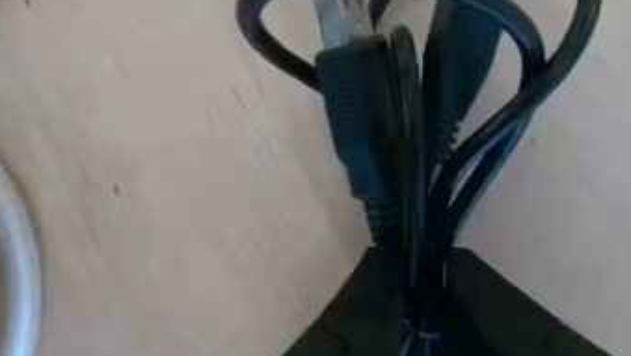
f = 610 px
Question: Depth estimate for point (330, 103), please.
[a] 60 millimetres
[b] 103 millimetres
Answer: [b]

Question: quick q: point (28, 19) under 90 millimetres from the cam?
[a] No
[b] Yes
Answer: [a]

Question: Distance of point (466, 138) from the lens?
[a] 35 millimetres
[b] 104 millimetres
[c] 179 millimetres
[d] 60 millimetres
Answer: [b]

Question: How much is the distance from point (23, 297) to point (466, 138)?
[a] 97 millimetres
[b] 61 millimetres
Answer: [a]

